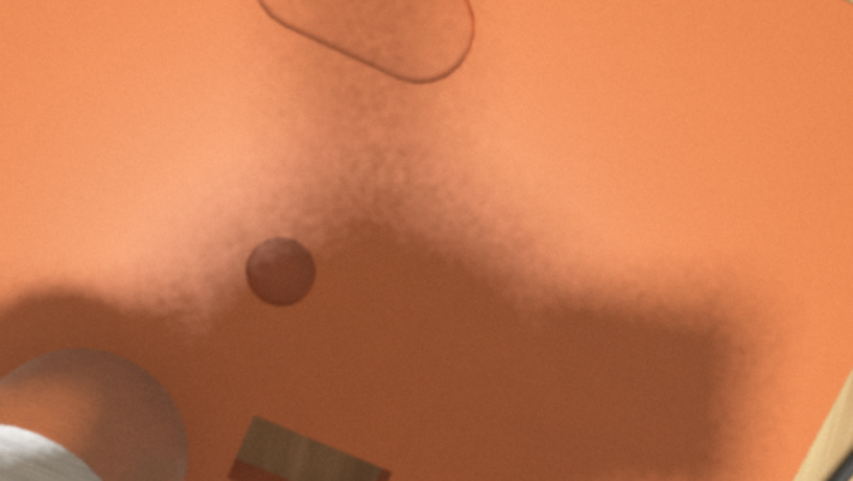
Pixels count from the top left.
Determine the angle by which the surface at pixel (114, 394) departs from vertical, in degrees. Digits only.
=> 0
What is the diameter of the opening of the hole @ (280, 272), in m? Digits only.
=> 0.014
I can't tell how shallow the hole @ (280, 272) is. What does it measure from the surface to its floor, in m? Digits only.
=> 0.007
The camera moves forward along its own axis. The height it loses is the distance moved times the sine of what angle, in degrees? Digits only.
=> 83
